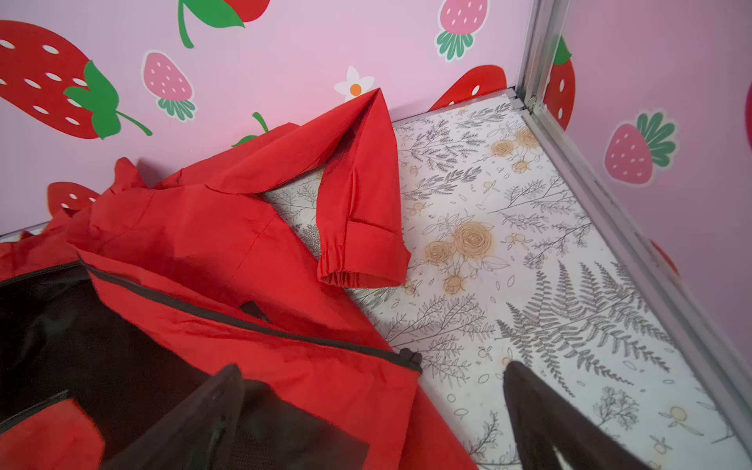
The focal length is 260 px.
[request] can you tell me if the cuff @ (369,263) is down or up from the zipper @ (408,359) in the picture?
[reply] up
[request] Is the cuff @ (369,263) less wide than 6 cm? Answer yes or no.
[reply] no
